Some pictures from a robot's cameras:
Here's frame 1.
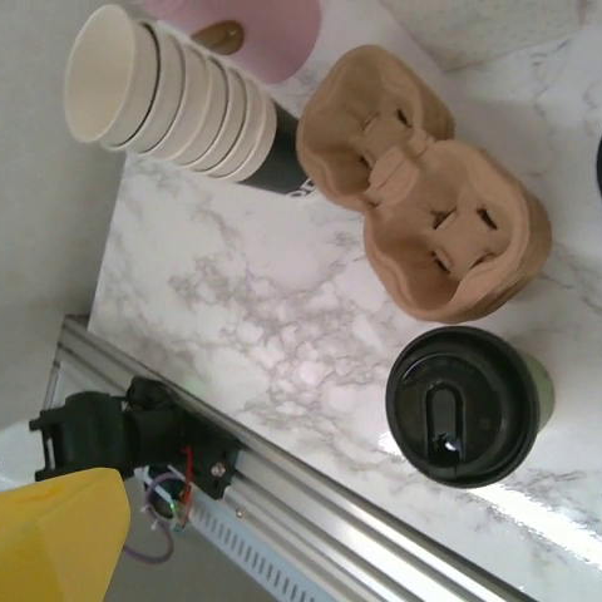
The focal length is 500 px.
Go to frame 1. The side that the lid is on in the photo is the right.
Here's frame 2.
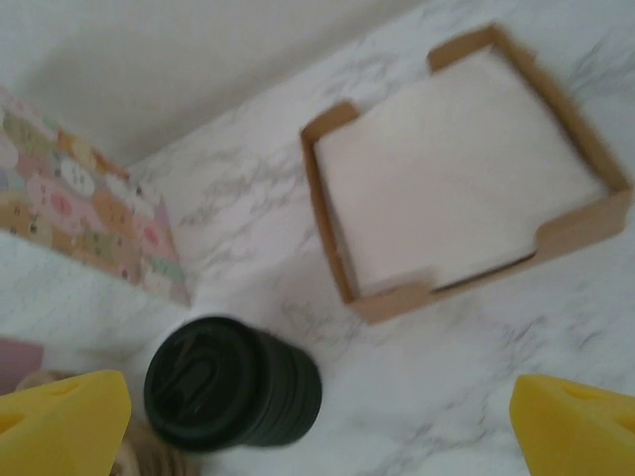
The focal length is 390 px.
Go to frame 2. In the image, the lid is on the left.
